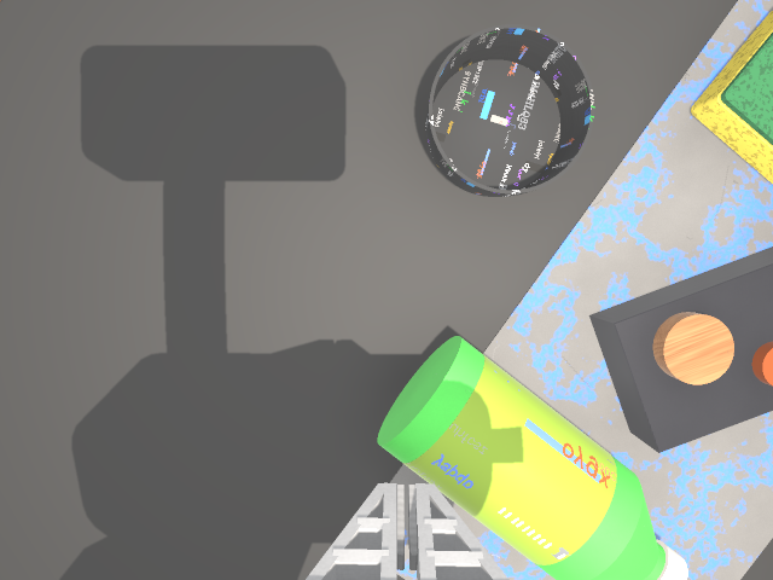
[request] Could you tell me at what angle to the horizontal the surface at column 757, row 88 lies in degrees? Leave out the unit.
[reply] 0
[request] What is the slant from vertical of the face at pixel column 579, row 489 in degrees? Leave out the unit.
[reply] 67
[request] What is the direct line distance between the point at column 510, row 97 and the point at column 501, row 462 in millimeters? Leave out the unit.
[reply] 193
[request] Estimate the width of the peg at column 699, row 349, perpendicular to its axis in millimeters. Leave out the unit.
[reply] 36
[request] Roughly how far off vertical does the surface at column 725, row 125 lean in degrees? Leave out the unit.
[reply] 0
